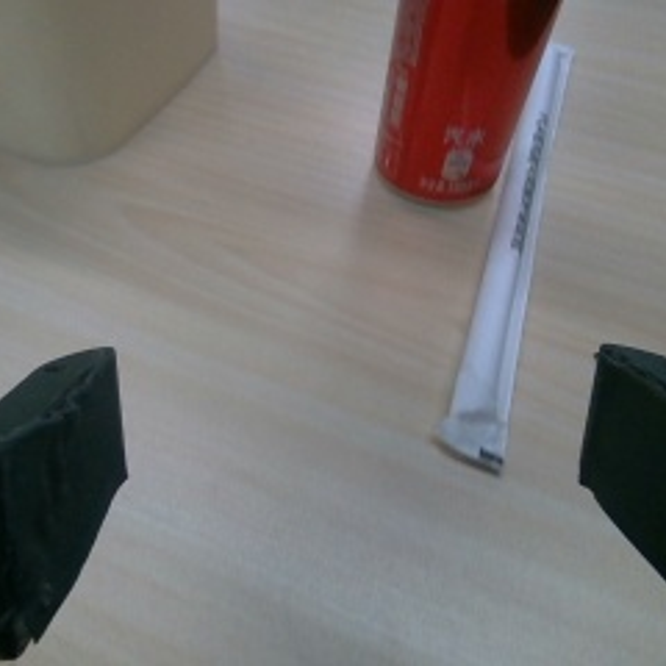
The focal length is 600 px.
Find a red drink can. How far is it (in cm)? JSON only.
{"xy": [470, 43], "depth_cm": 20.8}
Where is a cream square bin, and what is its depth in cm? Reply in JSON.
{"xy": [37, 76], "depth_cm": 23.5}
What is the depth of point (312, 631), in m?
0.17
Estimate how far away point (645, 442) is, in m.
0.08
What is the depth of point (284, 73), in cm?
32.4
